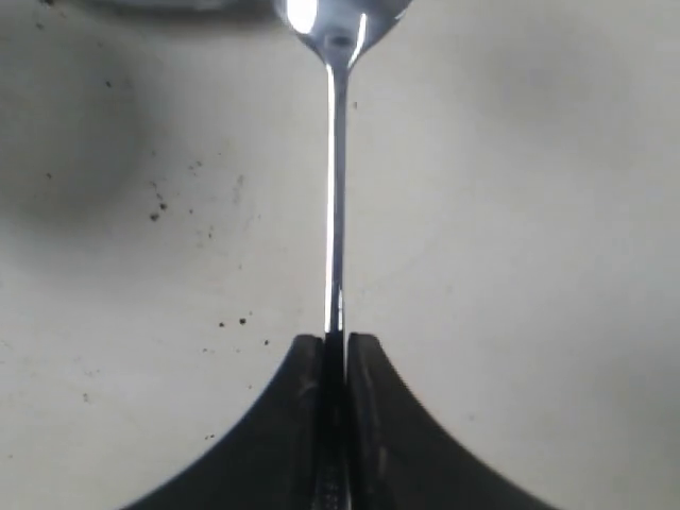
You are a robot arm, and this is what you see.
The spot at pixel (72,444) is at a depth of 0.237 meters.
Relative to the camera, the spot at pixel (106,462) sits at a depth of 0.239 meters.
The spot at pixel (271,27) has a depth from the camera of 0.212 meters.
